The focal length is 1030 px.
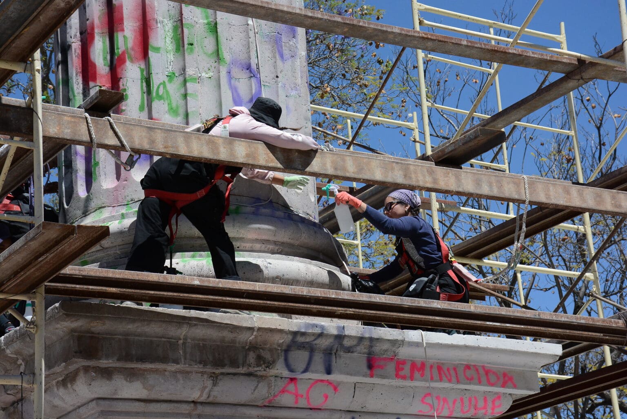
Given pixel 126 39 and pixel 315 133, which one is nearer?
pixel 126 39

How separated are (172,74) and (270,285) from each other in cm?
210

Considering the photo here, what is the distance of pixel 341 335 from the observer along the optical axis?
693 centimetres

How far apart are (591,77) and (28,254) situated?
14.3 feet

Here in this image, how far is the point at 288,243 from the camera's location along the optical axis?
7.50 m

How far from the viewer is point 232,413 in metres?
6.76

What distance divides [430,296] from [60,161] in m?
3.07

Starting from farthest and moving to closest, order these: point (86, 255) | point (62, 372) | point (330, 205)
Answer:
1. point (330, 205)
2. point (86, 255)
3. point (62, 372)

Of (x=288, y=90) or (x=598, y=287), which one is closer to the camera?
(x=288, y=90)

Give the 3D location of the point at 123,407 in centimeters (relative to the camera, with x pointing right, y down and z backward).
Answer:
(-119, 124, -645)

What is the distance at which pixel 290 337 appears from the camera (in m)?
6.75

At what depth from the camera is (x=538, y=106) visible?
803cm

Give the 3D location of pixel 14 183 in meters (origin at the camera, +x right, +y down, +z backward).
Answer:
(-2.02, -0.17, -6.95)

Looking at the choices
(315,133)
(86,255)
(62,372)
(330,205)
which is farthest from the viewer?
(315,133)

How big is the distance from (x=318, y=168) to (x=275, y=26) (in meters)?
2.05

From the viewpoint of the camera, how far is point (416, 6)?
11.8 meters

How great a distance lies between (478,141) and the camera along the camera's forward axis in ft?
24.8

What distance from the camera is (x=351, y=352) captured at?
6992mm

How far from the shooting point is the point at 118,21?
7855 millimetres

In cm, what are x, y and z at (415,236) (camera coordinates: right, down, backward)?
(80, 22, -812)

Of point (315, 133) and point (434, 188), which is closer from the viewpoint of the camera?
point (434, 188)

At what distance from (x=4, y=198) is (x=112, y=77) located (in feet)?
3.98

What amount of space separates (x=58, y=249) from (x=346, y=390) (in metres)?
2.52
